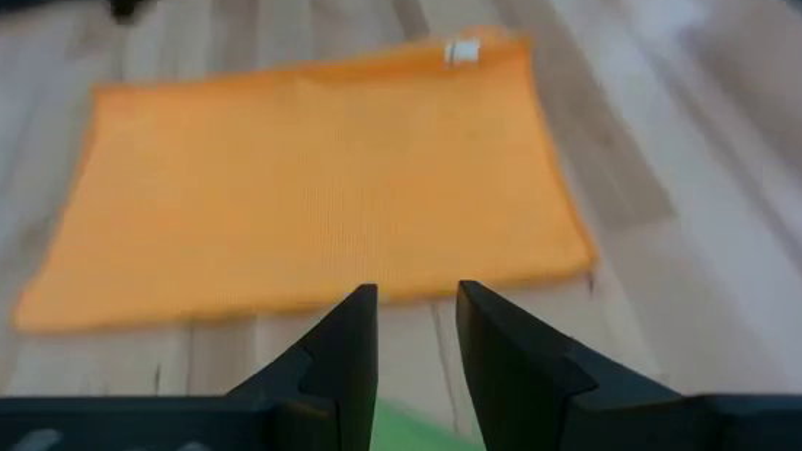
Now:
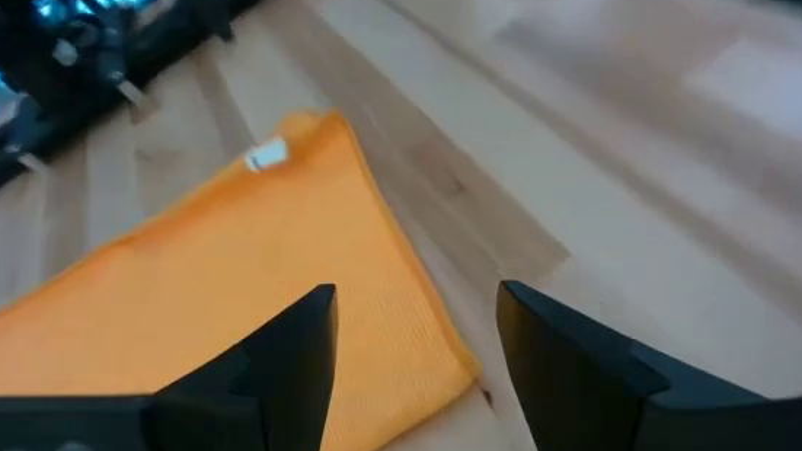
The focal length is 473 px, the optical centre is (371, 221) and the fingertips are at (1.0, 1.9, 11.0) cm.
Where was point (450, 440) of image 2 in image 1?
[554, 299]
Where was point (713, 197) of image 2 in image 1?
[799, 213]
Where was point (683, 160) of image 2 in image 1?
[777, 167]
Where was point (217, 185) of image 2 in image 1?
[406, 60]
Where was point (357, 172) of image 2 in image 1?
[525, 92]
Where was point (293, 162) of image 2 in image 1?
[477, 65]
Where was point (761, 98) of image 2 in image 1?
out of view
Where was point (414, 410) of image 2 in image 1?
[533, 273]
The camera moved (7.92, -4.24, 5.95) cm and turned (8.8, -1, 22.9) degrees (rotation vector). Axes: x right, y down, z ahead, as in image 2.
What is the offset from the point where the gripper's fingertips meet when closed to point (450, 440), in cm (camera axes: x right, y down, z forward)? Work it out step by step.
Match in image 1: (554, 299)
Lens distortion: small
Without the rotation = (554, 299) rotated by (-8.8, 1, -22.9) degrees = (599, 292)
Parallax in x = 599 - 450 = 149 px
Pixels from centre = 599 - 371 = 228 px
Depth = (focal length * move right - pixels from centre * move ahead) / parallax = (473 * 7.92 - 228 * 5.95) / 149 = (3746.16 - 1356.6) / 149 = 2389.56 / 149 = 16.0 cm
Right of the camera = (x - centre x) * depth / focal length = (450 - 371) * 16.0 / 473 = 2.7 cm
Down from the camera = (y - centre y) * depth / focal length = (440 - 221) * 16.0 / 473 = 7.4 cm
From the fingertips = (right, down, depth) - fingertips = (2.7, 7.4, 16.0) - (1.0, 1.9, 11.0) = (1.7, 5.5, 5.0) cm
Would closing now pinch that exact spot? no
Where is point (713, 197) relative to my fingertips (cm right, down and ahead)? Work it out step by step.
Match in image 1: (799, 213)
Lens distortion: small
Without the rotation = (799, 213) rotated by (-8.8, 1, -22.9) degrees = (783, 116)
Parallax in y = 116 - 197 = -81 px
Pixels from centre = 116 - 221 = -105 px
Depth = (focal length * move down - pixels from centre * move ahead) / parallax = (473 * (-4.24) - (-105) * 5.95) / (-81) = (-2005.52 - (-624.75)) / (-81) = -1380.77 / (-81) = 17.0 cm
Right of the camera ~ 12.5 cm
Down from the camera ~ -0.9 cm
From the fingertips = (right, down, depth) - fingertips = (12.5, -0.9, 17.0) - (1.0, 1.9, 11.0) = (11.5, -2.8, 6.0) cm
Would closing now pinch that exact spot? no
